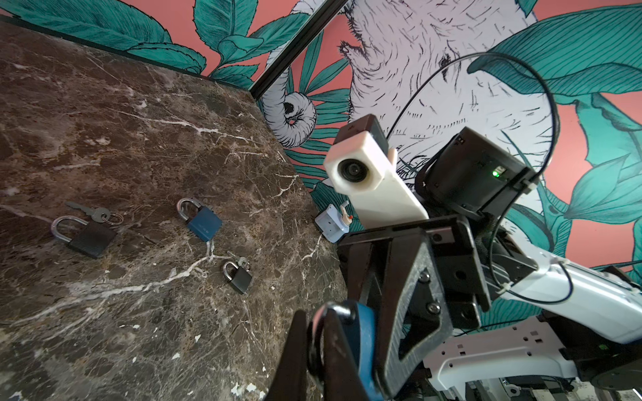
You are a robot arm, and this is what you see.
Does moving the key at (99, 213) rightward, as the camera sees it, eat into the gap between it and the dark blue padlock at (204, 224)? yes
Would taping a card over the right half of the image leave the dark blue padlock mostly uncovered? yes
